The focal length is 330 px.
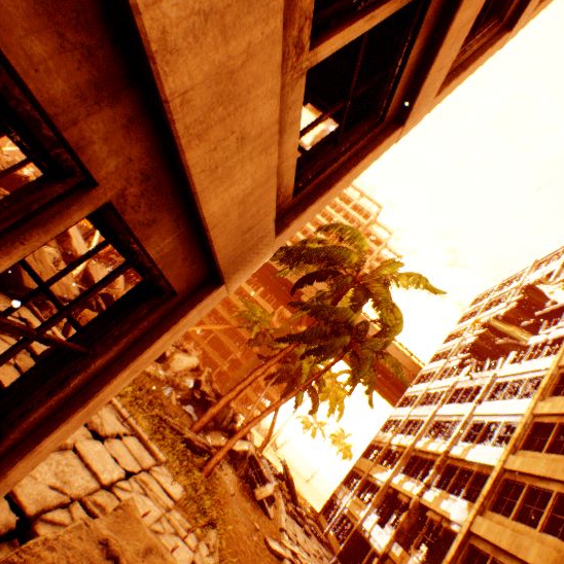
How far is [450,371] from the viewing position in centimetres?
2943

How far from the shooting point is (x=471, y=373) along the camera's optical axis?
24.4 metres

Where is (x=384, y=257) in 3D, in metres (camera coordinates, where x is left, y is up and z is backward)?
(-23.75, 5.74, -75.08)

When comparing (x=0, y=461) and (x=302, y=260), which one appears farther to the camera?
(x=302, y=260)

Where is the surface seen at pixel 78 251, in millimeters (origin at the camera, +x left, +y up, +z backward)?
(10982, 1694, -18228)

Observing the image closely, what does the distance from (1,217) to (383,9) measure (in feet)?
8.49

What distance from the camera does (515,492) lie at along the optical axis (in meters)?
16.4

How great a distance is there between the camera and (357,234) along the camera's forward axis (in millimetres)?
13956

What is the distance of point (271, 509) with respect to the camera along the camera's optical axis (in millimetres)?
17359

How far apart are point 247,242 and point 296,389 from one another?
11.3 meters

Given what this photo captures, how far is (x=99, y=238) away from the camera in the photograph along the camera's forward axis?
1634cm

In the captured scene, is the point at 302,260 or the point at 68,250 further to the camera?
the point at 68,250

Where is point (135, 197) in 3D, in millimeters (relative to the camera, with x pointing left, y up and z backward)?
(757, 444, -1718)

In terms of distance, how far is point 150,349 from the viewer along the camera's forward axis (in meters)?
2.91

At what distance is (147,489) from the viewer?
5903mm

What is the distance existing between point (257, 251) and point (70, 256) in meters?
18.4

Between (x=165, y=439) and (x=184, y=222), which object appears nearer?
(x=184, y=222)

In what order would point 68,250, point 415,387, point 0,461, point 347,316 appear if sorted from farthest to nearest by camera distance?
1. point 415,387
2. point 68,250
3. point 347,316
4. point 0,461

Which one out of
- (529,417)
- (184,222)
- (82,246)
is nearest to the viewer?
(184,222)

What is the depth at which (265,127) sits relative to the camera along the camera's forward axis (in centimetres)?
189

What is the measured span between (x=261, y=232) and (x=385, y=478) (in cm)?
2680

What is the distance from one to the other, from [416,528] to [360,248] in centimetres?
1560

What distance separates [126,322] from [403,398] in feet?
121
